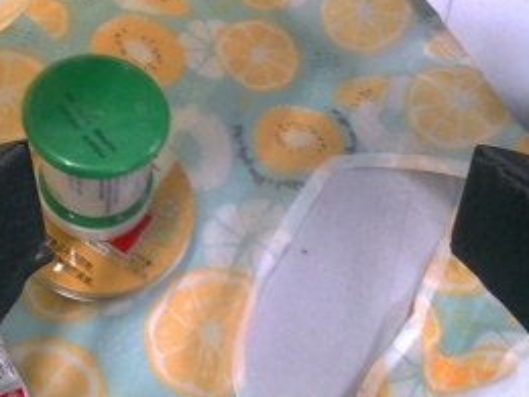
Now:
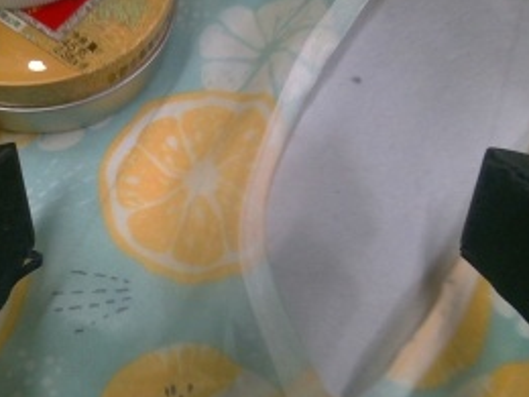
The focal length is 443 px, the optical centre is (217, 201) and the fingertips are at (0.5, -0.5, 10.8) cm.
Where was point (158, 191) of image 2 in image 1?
[181, 339]
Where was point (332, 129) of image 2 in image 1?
[289, 288]
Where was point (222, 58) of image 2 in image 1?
[219, 243]
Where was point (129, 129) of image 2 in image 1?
[161, 297]
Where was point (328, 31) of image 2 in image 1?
[286, 231]
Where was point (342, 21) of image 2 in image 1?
[294, 222]
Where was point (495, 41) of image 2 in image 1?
[392, 216]
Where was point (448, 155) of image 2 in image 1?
[363, 301]
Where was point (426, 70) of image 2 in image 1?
[348, 241]
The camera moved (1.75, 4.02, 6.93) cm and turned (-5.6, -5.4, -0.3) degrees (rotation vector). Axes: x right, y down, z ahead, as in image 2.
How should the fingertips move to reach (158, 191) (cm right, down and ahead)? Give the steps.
Same point in image 1: (181, 339)
Lens distortion: small
Without the rotation = (181, 339) rotated by (5.6, 5.4, 0.3) degrees = (223, 292)
Shift in y = 292 - 191 = 101 px
Pixels from centre = 292 - 201 = 91 px
Depth = (focal length * move down - pixels from centre * move ahead) / shift = (443 * 4.02 - 91 * 6.93) / 101 = (1780.86 - 630.63) / 101 = 1150.23 / 101 = 11.4 cm
Right of the camera = (x - centre x) * depth / focal length = (158 - 217) * 11.4 / 443 = -1.5 cm
Down from the camera = (y - centre y) * depth / focal length = (191 - 201) * 11.4 / 443 = -0.3 cm
Offset = (right, down, depth) - fingertips = (-1.5, -0.3, 11.4) - (0.5, -0.5, 10.8) = (-2.0, 0.2, 0.6) cm
Is that point where the fingertips would close? maybe
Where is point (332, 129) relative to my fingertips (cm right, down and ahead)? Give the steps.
Same point in image 1: (289, 288)
Lens distortion: small
Without the rotation = (289, 288) rotated by (5.6, 5.4, 0.3) degrees = (331, 245)
Shift in y = 245 - 129 = 116 px
Pixels from centre = 245 - 201 = 44 px
Depth = (focal length * move down - pixels from centre * move ahead) / shift = (443 * 4.02 - 44 * 6.93) / 116 = (1780.86 - 304.92) / 116 = 1475.94 / 116 = 12.7 cm
Right of the camera = (x - centre x) * depth / focal length = (332 - 217) * 12.7 / 443 = 3.3 cm
Down from the camera = (y - centre y) * depth / focal length = (129 - 201) * 12.7 / 443 = -2.1 cm
Offset = (right, down, depth) - fingertips = (3.3, -2.1, 12.7) - (0.5, -0.5, 10.8) = (2.8, -1.6, 1.9) cm
Is that point where the fingertips would close? no
